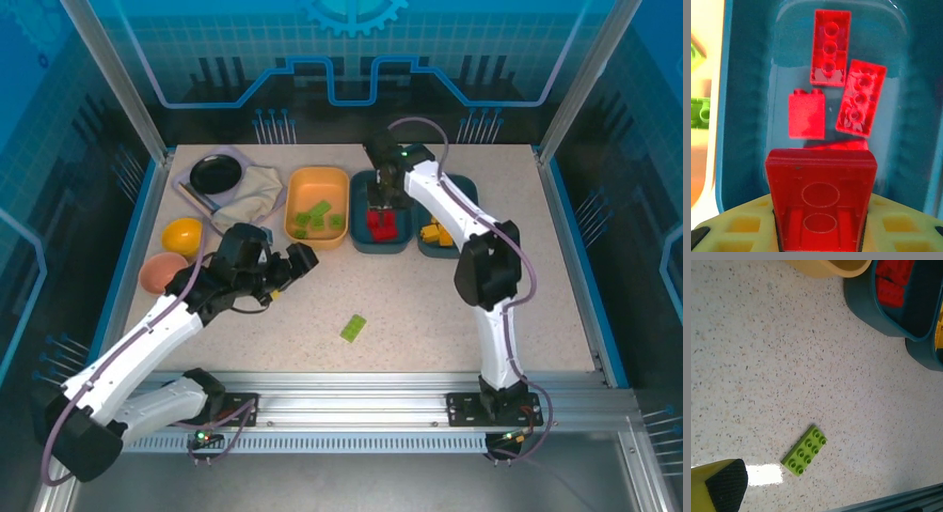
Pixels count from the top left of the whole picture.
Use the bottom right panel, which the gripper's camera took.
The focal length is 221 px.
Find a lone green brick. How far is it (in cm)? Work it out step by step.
Location: (804, 451)
Endpoints: (789, 470), (821, 431)
Size in the image = √((821 - 789)² + (470 - 431)²) = 50 px
Real size ≈ 6.4 cm
Distance = focal length · real size / size in the image = 221 · 6.4 / 50 = 28.3 cm
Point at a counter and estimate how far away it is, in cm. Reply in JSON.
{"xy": [752, 357], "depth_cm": 24.0}
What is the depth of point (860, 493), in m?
0.396
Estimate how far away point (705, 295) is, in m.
0.204
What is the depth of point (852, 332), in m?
0.335
